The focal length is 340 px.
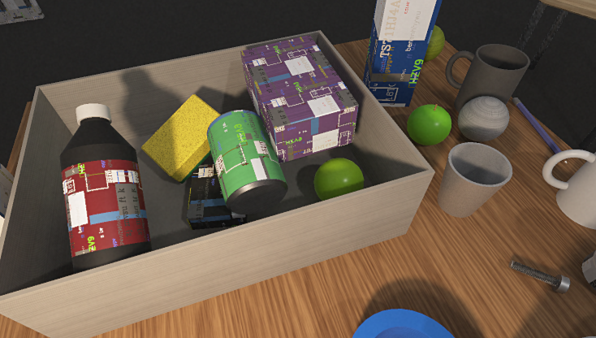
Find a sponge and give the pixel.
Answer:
[183, 139]

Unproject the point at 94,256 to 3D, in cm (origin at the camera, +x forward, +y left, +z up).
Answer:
(27.7, 17.0, -7.3)

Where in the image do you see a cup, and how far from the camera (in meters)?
(476, 169), 0.442 meters

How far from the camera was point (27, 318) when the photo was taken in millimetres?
283

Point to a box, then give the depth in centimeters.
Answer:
[299,97], 40.1 centimeters

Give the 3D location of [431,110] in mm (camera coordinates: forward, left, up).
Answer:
(497, -191, 84)

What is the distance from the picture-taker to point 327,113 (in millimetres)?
383

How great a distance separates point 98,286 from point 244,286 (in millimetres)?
152

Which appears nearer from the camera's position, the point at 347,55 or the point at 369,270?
the point at 369,270

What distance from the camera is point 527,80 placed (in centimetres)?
165.7

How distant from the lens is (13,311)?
0.270 metres

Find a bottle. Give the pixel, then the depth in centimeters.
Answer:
[102, 193], 28.9 centimeters

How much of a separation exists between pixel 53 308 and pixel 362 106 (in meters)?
0.391

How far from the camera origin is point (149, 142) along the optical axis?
448 millimetres

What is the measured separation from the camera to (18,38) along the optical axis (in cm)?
197.8

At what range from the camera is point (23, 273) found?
0.302 m

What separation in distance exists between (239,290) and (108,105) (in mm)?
327

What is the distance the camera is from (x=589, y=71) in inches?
67.05

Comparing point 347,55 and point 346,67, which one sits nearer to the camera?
point 346,67

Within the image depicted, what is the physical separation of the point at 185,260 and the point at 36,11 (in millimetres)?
2597

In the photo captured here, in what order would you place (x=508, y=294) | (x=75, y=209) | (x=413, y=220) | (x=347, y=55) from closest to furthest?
(x=75, y=209) → (x=508, y=294) → (x=413, y=220) → (x=347, y=55)
